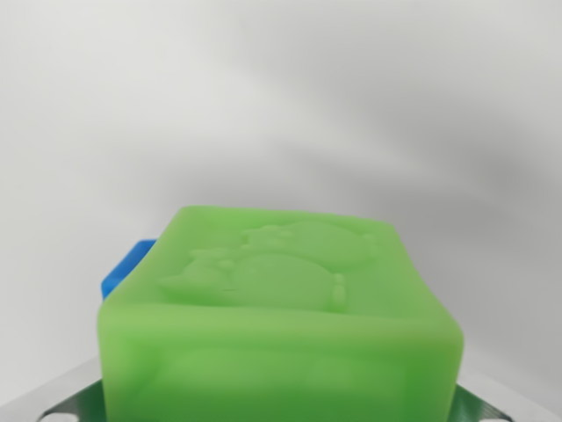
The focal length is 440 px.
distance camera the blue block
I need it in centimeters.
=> 23.4 centimeters
